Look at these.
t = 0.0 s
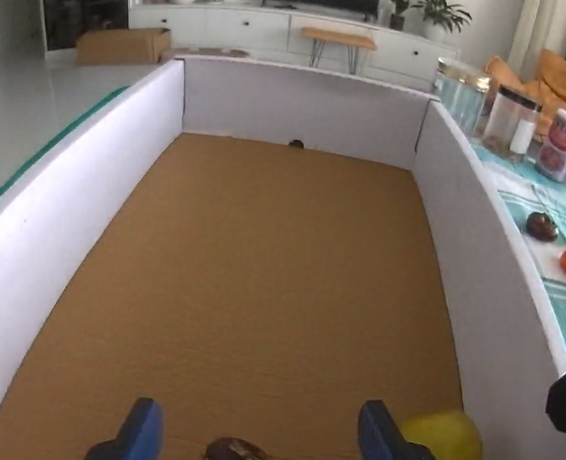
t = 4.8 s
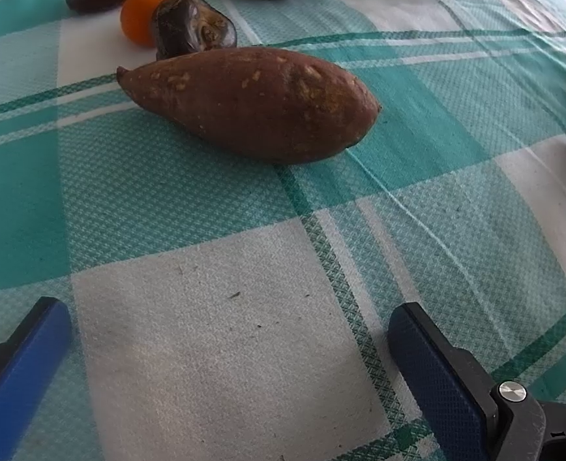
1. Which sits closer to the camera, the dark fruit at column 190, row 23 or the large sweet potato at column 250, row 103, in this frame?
Pretty sure it's the large sweet potato.
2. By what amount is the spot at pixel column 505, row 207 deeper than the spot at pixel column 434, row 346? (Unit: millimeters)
About 59 mm further away.
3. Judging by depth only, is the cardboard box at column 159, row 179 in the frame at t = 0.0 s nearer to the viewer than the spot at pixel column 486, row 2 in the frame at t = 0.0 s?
yep
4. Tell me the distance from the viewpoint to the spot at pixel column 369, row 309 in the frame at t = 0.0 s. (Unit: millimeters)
I'd estimate 280 mm.
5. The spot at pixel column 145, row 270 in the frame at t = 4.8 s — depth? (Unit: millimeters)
Somewhere near 119 mm.
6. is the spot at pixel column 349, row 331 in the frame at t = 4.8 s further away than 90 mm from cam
yep
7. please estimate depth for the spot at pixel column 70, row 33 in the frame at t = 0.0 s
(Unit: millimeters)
The camera is 2620 mm from the spot at pixel column 70, row 33 in the frame at t = 0.0 s.
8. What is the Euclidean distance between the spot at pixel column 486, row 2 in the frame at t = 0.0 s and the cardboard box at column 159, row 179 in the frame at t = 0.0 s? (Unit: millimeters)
approx 3051 mm
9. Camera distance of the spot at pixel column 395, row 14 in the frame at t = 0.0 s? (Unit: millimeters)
Looks like 2498 mm.
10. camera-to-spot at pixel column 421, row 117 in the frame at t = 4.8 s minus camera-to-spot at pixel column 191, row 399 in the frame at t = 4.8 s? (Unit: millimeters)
73 mm, approximately.
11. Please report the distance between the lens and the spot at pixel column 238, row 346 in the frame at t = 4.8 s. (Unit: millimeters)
I'd estimate 111 mm.
